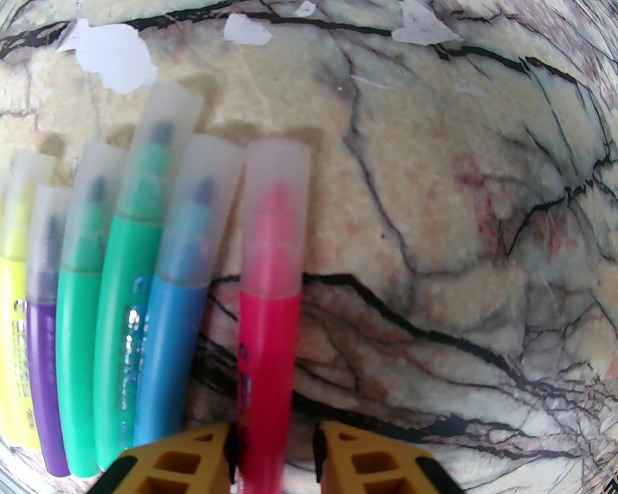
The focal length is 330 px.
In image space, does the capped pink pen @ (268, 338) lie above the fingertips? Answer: yes
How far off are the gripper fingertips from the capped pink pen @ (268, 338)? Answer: 3.3 cm
